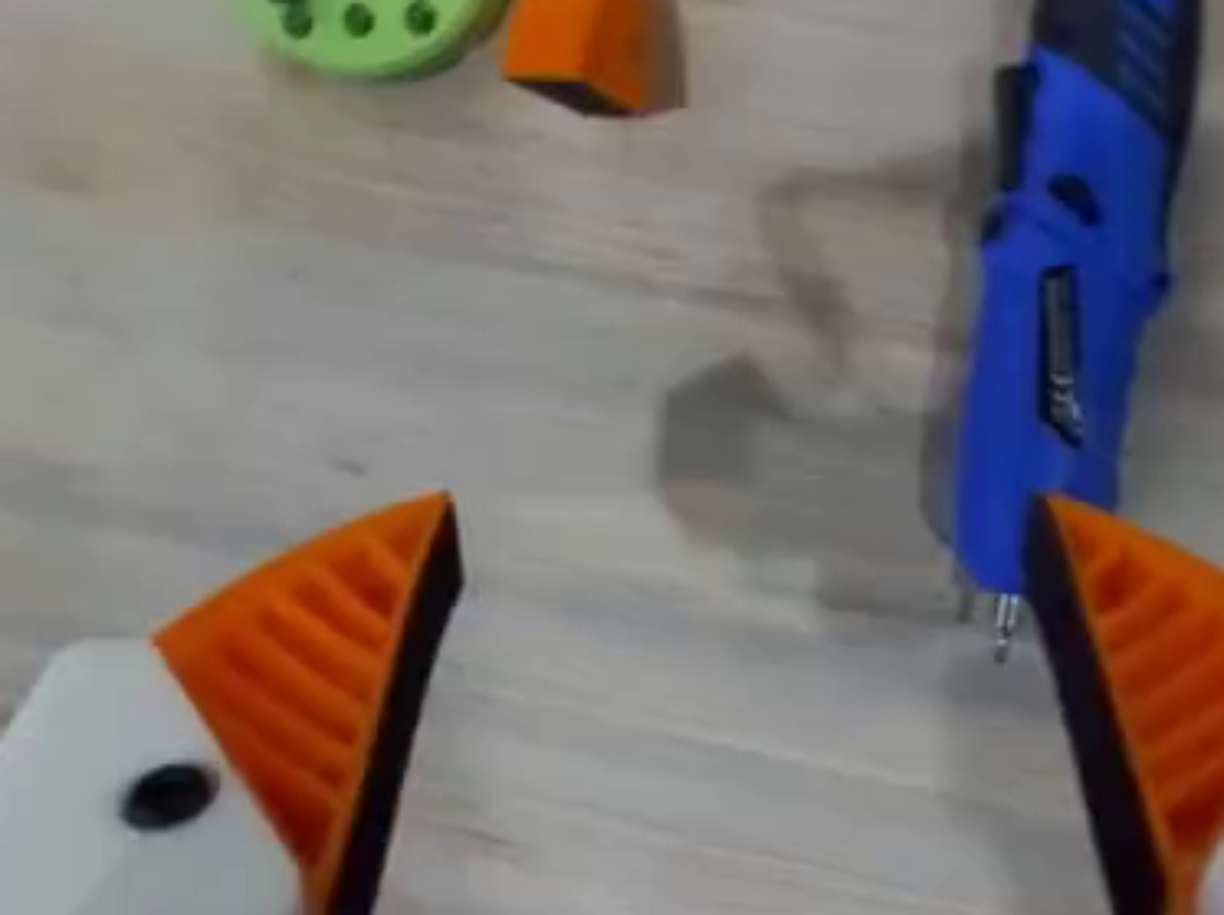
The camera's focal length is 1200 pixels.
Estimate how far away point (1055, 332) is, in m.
0.330
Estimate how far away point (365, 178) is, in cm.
38.4
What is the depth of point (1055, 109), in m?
0.326
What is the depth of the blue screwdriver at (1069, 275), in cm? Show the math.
True span ≈ 5.1 cm
Edge pixels: (983, 267), (1166, 285)
Span in pixels = √((1166 - 983)² + (285 - 267)²) = 184 px
Distance = focal length · true span / span in pixels = 1200 · 5.1 / 184 = 33.3 cm
